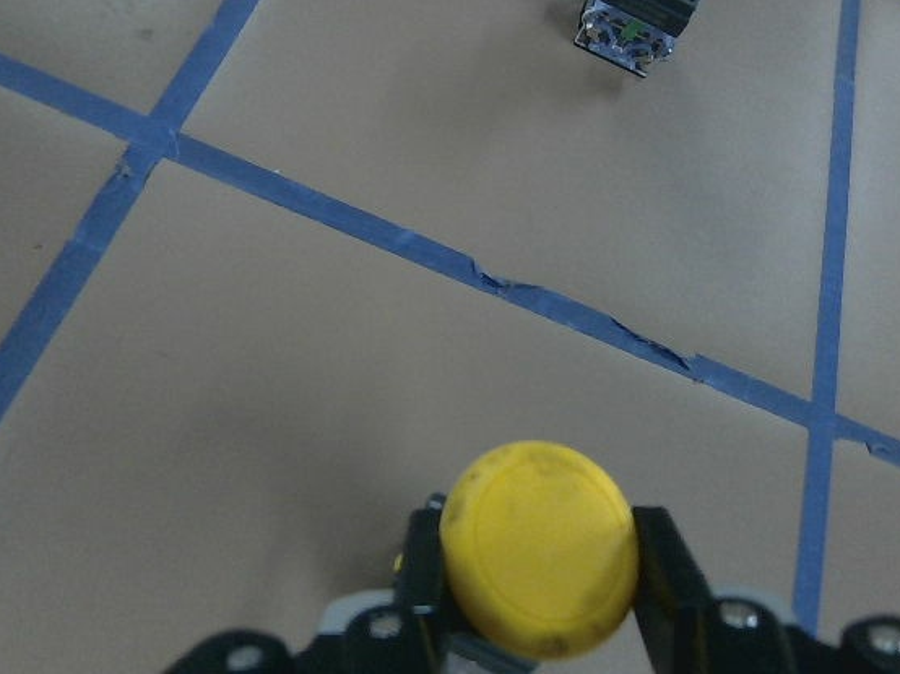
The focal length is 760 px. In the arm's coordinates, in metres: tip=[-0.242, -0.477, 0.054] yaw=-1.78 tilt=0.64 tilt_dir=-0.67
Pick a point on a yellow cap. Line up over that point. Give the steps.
Yellow cap: at (538, 540)
Going straight down, the gripper lands at: (538, 556)
Gap right in the picture ~ -0.006 m
Gap up in the picture ~ 0.002 m
Picture right, in the arm's axes = (cos(yaw), sin(yaw)) = (cos(-1.78), sin(-1.78)) = (-0.208, -0.978)
Picture up, in the arm's axes = (-sin(yaw), cos(yaw)) = (0.978, -0.208)
Move = gap right * picture right + gap up * picture up = -0.006 * (-0.208, -0.978) + 0.002 * (0.978, -0.208) = (0.003, 0.005) m
Target = tip + move = (-0.242, -0.477) + (0.003, 0.005) = (-0.239, -0.472) m
Distance to move = sqrt(0.003**2 + 0.005**2) = 0.006 m
Lined up already (within 0.02 m)? 0.006 < 0.02, so yes
